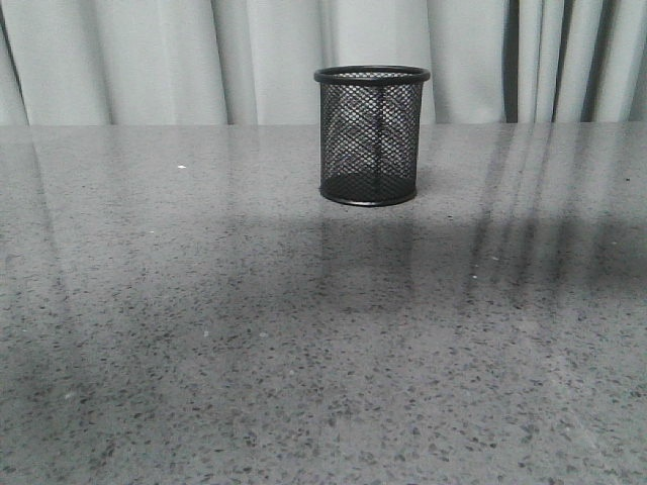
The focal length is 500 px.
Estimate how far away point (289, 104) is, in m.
0.66
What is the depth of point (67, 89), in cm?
65.0
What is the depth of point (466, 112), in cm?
70.5
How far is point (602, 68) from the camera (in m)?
0.69
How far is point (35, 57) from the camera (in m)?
0.63
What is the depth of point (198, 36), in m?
0.63
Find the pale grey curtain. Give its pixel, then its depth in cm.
(63, 62), 63.7 cm
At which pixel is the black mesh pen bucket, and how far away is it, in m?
(375, 166), 0.371 m
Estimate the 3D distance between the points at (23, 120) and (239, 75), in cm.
29.4
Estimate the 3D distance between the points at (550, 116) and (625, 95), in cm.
9.4
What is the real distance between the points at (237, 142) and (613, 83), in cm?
52.3
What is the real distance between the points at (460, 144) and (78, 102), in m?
0.53
